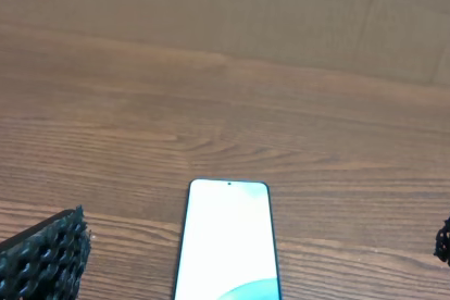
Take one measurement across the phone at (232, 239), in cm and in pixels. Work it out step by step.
Actual span ≈ 7.3 cm
Edges: (182, 239), (274, 239)
Span in the image = 274 - 182 = 92 px
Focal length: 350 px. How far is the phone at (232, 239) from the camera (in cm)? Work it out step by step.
Depth = focal length · actual span / span in the image = 350 · 7.3 / 92 = 27.8 cm
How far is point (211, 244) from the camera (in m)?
0.273
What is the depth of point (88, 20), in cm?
58.9
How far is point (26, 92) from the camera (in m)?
0.430
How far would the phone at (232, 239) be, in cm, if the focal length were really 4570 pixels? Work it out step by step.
Depth = focal length · actual span / span in the image = 4570 · 7.3 / 92 = 362.6 cm
